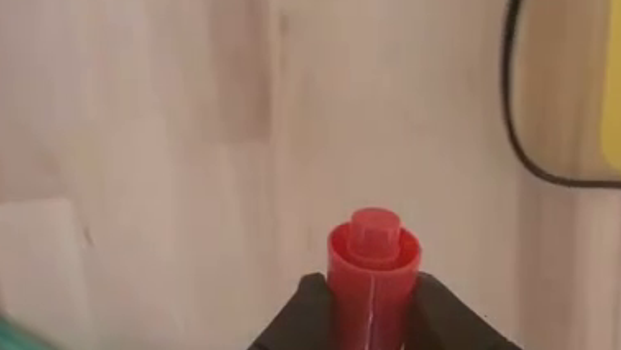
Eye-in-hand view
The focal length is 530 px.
<question>Let me know the depth of the spot at (x=404, y=137). (Unit: metres) Format: JSON</question>
<answer>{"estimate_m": 0.237}</answer>
<question>How far do you reckon the spot at (x=165, y=76) is from the spot at (x=220, y=198)? (Unit: metres) Format: JSON</question>
<answer>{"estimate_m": 0.057}</answer>
<question>At what distance from the camera does the spot at (x=165, y=76) appear? (Unit: metres) Format: JSON</question>
<answer>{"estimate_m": 0.227}</answer>
<question>Measure the spot at (x=15, y=255) to the spot at (x=400, y=260), straight line. (Unit: metres) Format: JSON</question>
<answer>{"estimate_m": 0.213}</answer>
<question>Give me the depth of the spot at (x=220, y=198). (Unit: metres) Format: JSON</question>
<answer>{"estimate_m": 0.240}</answer>
<question>Camera distance of the spot at (x=15, y=255)? (Unit: metres) Format: JSON</question>
<answer>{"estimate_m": 0.241}</answer>
<question>Hey, which is nearer the camera, the spot at (x=400, y=260) or the spot at (x=25, y=124)? Format: JSON</question>
<answer>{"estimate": "spot at (x=400, y=260)"}</answer>
<question>How far does the spot at (x=82, y=257) lie from the point of view of this shot? (Unit: metres) Format: JSON</question>
<answer>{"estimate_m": 0.243}</answer>
